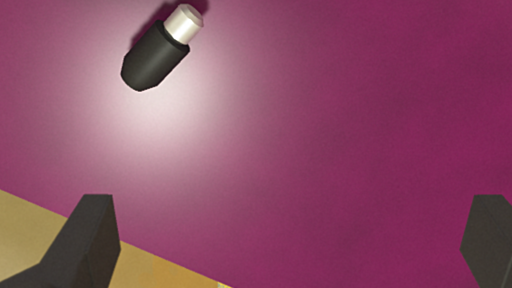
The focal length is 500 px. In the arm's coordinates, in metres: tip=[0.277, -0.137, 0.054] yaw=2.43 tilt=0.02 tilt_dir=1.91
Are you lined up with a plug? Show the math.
Plug: at (161, 49)
Spot straight below the gripper: (267, 52)
Offset right in the image: about -0.045 m
Offset up in the image: about 0.009 m
Image right, in the arm's axes = (cos(yaw), sin(yaw)) = (cos(2.43), sin(2.43)) = (-0.757, 0.653)
Image up, in the arm's axes = (-sin(yaw), cos(yaw)) = (-0.653, -0.757)
Move = offset right * image right + offset up * image up = -0.045 * (-0.757, 0.653) + 0.009 * (-0.653, -0.757) = (0.028, -0.036) m
Target = tip + move = (0.277, -0.137) + (0.028, -0.036) = (0.305, -0.173) m
Distance to move = sqrt(0.028^2 + (-0.036)^2) = 0.046 m
Lined up (within 0.02 m)? 0.046 >= 0.02, so no
